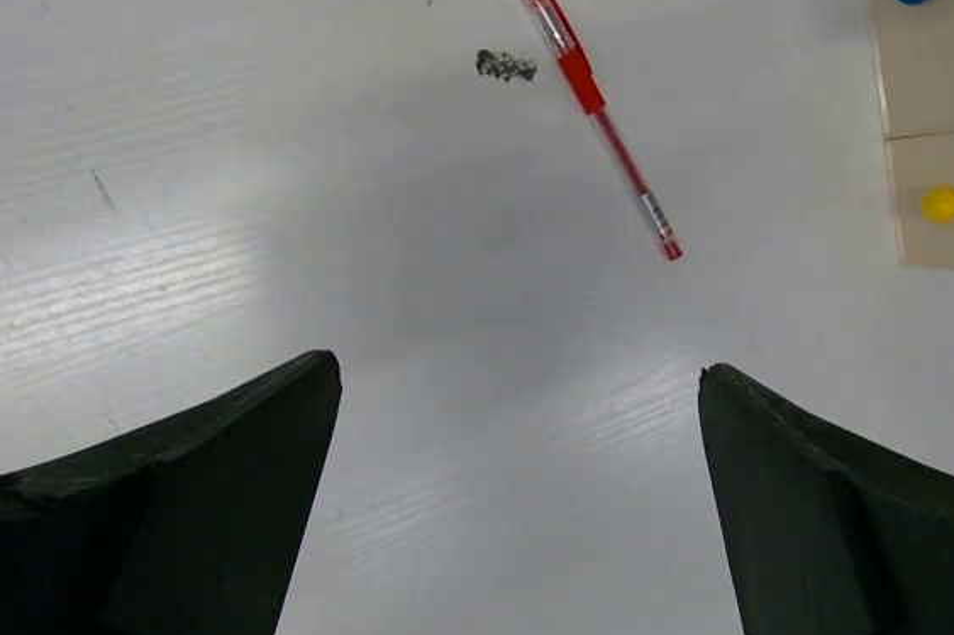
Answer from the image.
With 4 in more along my pointing direction, would I still be short of the red pen seen at (560, 36)? Reply YES or NO.
YES
Is the gripper more to the left than the red pen seen at (560, 36) is? Reply YES or NO.
YES
